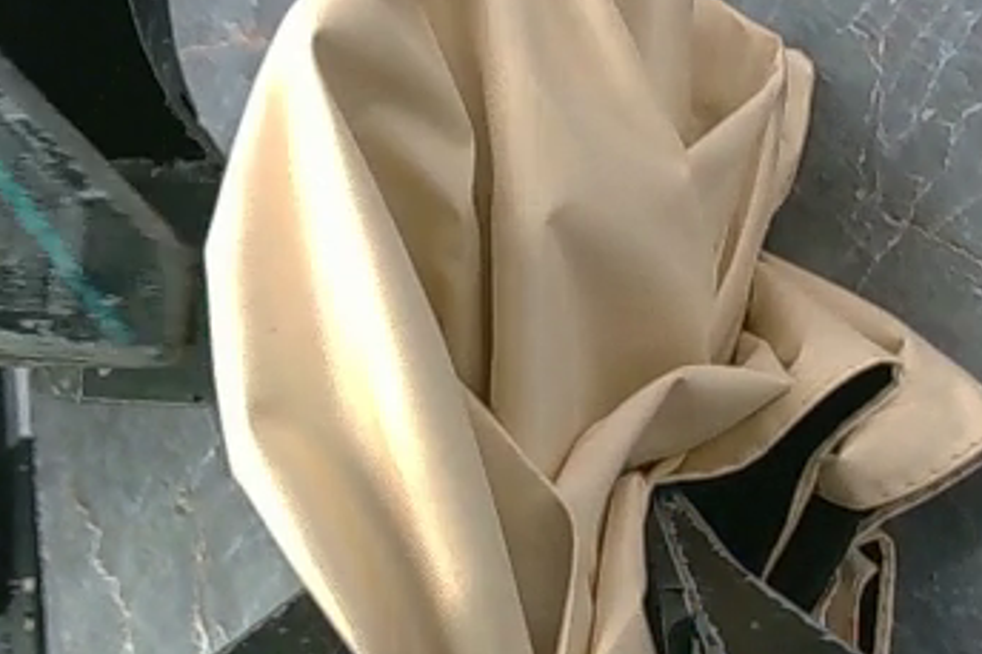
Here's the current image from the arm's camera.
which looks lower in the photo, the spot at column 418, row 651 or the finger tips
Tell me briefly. The spot at column 418, row 651 is lower in the photo.
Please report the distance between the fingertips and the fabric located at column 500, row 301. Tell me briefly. The fabric located at column 500, row 301 is located 4.8 cm from the end effector's fingertips.
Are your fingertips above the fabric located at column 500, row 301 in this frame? No.
